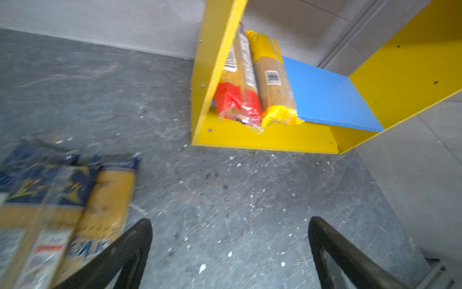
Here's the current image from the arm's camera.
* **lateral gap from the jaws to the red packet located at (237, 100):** right by 0.013 metres
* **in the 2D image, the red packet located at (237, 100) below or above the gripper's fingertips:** above
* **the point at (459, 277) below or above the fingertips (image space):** below
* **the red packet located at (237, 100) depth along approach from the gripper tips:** 0.179 metres
